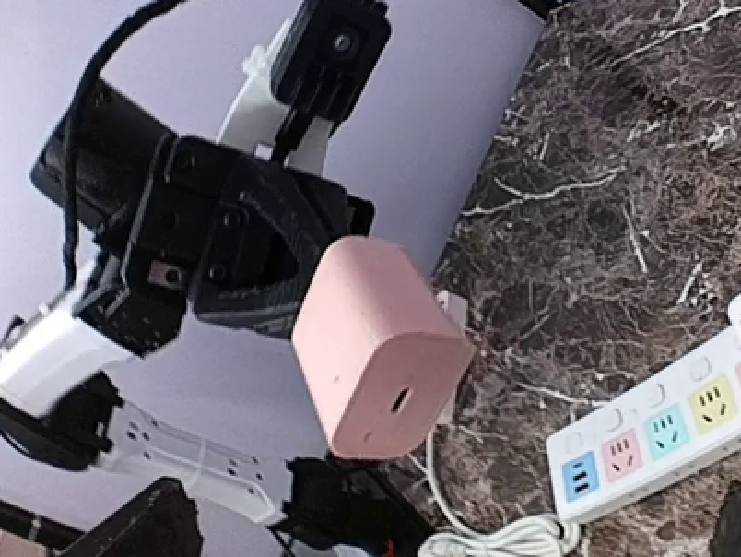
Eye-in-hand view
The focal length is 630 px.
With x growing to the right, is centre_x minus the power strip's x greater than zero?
no

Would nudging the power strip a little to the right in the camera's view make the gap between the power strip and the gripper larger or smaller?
larger

